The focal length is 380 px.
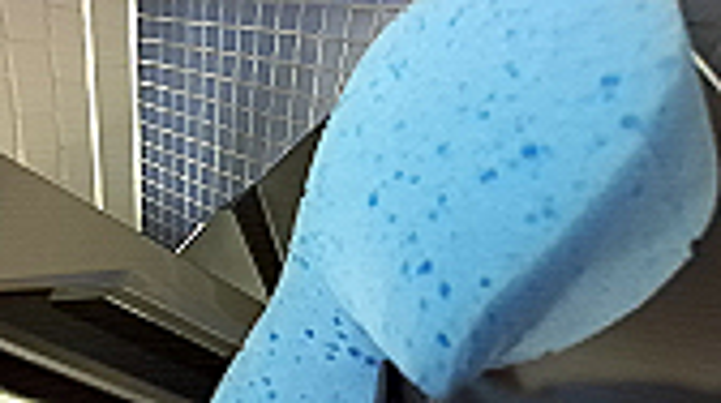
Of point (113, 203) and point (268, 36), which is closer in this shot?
point (268, 36)

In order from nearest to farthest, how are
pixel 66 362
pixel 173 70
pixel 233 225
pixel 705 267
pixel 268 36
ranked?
pixel 66 362 → pixel 705 267 → pixel 233 225 → pixel 268 36 → pixel 173 70

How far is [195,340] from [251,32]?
2.157 feet

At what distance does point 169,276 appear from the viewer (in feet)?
0.707

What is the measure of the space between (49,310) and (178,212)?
879 millimetres

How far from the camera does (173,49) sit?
87.4 cm

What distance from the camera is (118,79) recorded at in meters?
0.957

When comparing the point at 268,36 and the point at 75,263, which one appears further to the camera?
the point at 268,36

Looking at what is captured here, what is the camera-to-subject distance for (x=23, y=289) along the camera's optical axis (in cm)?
17.4

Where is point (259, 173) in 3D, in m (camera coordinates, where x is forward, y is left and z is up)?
(0.803, 0.194, 0.067)

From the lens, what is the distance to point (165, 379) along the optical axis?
0.657 ft

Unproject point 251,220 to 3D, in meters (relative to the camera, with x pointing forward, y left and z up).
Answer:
(0.477, 0.126, -0.020)

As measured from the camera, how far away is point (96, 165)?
38.89 inches

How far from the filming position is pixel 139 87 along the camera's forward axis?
986mm

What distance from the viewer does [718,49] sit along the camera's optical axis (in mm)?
393

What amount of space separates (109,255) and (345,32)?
54.3cm

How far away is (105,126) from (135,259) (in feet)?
3.114
